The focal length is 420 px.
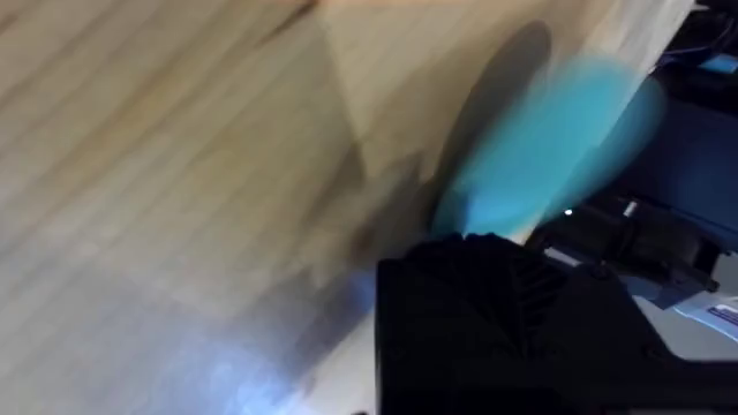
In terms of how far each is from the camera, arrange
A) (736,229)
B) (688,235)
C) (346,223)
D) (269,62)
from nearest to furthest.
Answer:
(269,62) < (346,223) < (688,235) < (736,229)

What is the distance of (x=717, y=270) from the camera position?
0.39 m

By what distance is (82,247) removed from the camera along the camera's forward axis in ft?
0.22

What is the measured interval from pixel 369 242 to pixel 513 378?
6.2 centimetres

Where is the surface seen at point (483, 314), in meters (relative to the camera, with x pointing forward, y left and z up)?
(0.141, -0.040, -0.034)

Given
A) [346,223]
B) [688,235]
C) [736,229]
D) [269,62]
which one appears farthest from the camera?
[736,229]

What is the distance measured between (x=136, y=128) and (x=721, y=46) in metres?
1.38

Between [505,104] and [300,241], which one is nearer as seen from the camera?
[300,241]

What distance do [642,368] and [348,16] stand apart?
0.12m

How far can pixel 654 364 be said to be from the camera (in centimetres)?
11.4

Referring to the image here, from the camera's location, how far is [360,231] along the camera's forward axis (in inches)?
5.42

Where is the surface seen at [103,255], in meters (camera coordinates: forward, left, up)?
(0.069, 0.043, -0.007)

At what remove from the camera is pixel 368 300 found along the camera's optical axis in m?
0.17

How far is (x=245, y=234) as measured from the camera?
95mm

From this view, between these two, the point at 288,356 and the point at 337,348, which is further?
the point at 337,348

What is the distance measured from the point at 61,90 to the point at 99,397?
0.06 meters

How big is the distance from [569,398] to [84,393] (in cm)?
10.4

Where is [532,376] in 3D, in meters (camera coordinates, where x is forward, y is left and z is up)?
(0.110, -0.044, -0.043)

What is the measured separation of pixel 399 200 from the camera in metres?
0.15

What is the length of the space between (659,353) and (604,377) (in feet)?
0.10

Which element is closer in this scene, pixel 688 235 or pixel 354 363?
pixel 354 363

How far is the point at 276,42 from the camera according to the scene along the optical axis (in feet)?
0.26

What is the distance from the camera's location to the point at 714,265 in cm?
39.6
